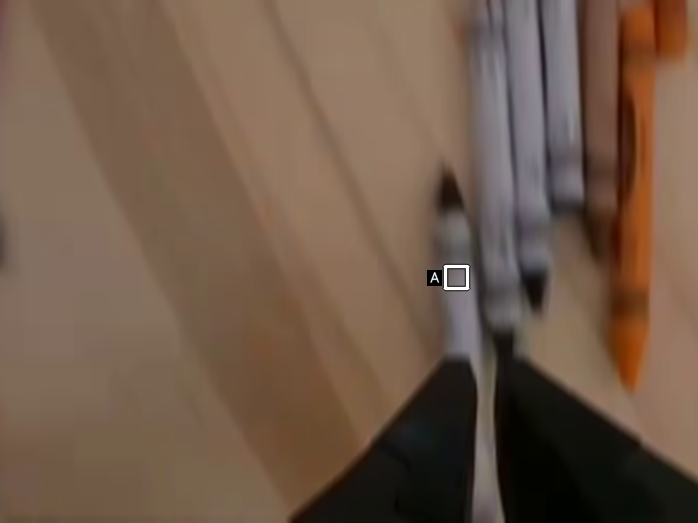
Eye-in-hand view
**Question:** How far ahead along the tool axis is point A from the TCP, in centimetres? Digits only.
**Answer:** 5.5

